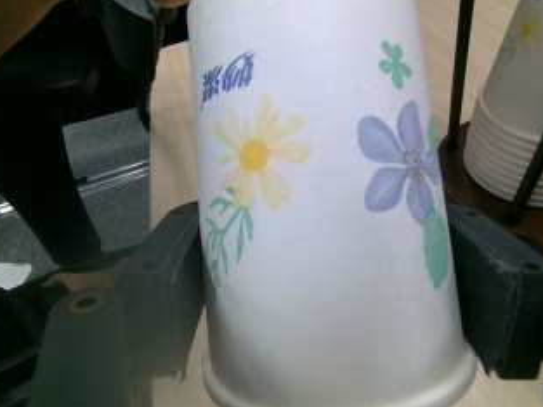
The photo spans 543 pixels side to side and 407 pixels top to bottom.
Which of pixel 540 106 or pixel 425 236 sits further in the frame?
pixel 540 106

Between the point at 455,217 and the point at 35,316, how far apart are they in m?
0.331

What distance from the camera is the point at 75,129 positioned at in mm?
1627

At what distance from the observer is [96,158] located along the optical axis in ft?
4.768

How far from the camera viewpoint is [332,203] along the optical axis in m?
0.056

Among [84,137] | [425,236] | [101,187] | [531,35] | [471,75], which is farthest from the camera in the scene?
[84,137]

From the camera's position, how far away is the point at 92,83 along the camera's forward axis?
34.8 cm

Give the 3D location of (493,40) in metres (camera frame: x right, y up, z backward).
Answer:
(0.205, 0.151, -0.337)

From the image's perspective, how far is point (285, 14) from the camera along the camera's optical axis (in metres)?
0.060

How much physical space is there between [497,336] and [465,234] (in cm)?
1.9

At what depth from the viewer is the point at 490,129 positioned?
190 mm

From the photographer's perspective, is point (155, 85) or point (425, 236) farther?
point (155, 85)

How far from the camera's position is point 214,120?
2.60 inches

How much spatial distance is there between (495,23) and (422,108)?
38.8 centimetres

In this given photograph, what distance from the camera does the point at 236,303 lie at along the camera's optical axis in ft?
0.200

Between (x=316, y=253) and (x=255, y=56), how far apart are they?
33 millimetres

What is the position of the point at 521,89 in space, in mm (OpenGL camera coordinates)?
(114, 52, -167)

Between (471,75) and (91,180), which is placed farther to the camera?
(91,180)

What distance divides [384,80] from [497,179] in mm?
176

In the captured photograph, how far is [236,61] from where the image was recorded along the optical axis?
0.063 metres

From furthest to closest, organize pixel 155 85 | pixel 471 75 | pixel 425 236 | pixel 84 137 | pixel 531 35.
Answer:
pixel 84 137, pixel 155 85, pixel 471 75, pixel 531 35, pixel 425 236

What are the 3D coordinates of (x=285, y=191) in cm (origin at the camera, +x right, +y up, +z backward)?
(0.2, 0.2, -5.8)

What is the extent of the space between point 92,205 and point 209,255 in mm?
1359
